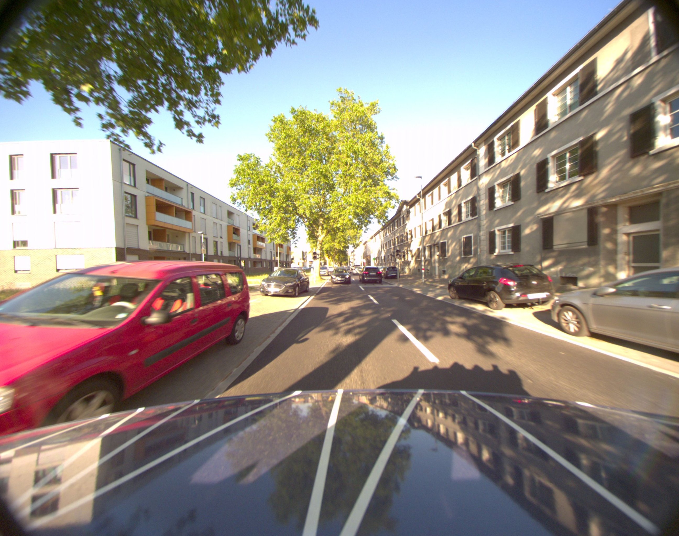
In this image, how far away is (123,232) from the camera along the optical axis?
71.0ft

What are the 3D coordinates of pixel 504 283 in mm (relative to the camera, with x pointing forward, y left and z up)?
(7406, -5079, -399)

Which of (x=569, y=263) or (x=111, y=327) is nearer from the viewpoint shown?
(x=111, y=327)

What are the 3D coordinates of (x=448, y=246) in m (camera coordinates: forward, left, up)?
(21.99, -9.93, 2.20)

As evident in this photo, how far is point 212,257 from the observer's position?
36.4 m

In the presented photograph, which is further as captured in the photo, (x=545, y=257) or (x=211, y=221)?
(x=211, y=221)

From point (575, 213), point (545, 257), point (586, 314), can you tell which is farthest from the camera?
point (545, 257)

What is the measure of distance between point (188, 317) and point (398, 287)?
1593cm

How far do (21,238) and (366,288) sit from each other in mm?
30349

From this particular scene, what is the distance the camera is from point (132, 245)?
22709mm

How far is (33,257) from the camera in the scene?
20914mm

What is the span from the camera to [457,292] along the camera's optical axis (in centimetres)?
988

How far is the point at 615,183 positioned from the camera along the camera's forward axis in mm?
8433

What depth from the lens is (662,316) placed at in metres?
3.44

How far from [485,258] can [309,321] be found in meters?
14.0

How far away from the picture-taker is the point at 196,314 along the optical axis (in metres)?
3.58

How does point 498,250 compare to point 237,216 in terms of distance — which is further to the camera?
point 237,216

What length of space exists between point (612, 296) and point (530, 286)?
3.13 meters

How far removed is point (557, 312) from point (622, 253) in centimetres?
648

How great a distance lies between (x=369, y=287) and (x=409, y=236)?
1910 centimetres

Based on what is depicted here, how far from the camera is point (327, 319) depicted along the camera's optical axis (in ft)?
25.2

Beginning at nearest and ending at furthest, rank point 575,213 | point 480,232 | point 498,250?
point 575,213 < point 498,250 < point 480,232

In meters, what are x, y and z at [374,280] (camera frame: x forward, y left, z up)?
(20.44, -2.90, -0.82)
